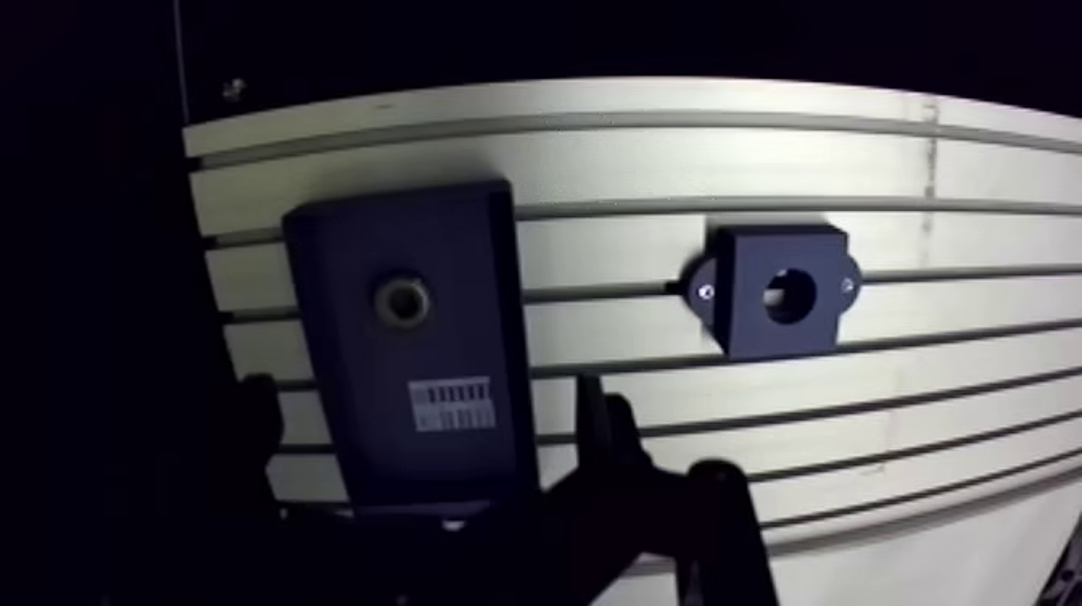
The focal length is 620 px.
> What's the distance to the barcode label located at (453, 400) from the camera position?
roughly 38 cm
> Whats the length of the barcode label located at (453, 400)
roughly 5 cm
